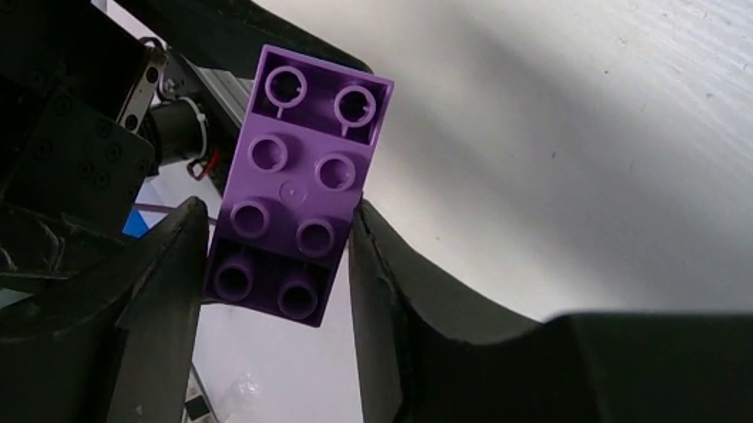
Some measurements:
Input: The purple lego: how wide?
Output: about 3 centimetres
Input: Determine the length of the purple lego.
Output: about 6 centimetres
